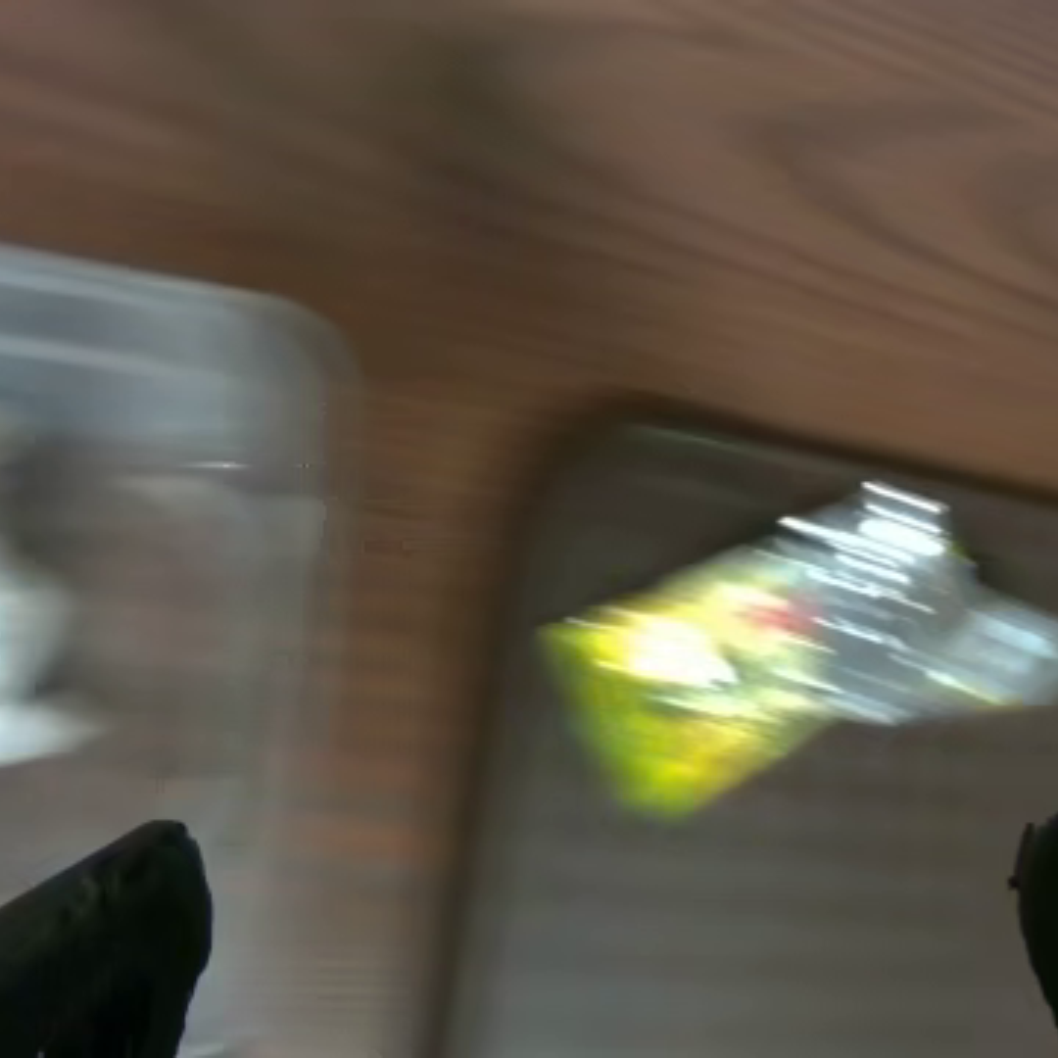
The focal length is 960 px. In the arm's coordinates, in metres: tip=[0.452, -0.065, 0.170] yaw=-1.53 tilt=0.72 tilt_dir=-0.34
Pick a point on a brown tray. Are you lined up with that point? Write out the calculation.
Brown tray: at (780, 927)
Spot straight below the gripper: (398, 776)
Error right in the image ≈ 0.113 m
Error up in the image ≈ -0.044 m
Image right, in the arm's axes = (cos(yaw), sin(yaw)) = (cos(-1.53), sin(-1.53)) = (0.041, -0.999)
Image up, in the arm's axes = (-sin(yaw), cos(yaw)) = (0.999, 0.041)
Move = error right * image right + error up * image up = 0.113 * (0.041, -0.999) + (-0.044) * (0.999, 0.041) = (-0.039, -0.115) m
Target = tip + move = (0.452, -0.065) + (-0.039, -0.115) = (0.413, -0.180) m
Distance to move = sqrt((-0.039)^2 + (-0.115)^2) = 0.121 m
Lined up (within 0.02 m)? 0.121 >= 0.02, so no
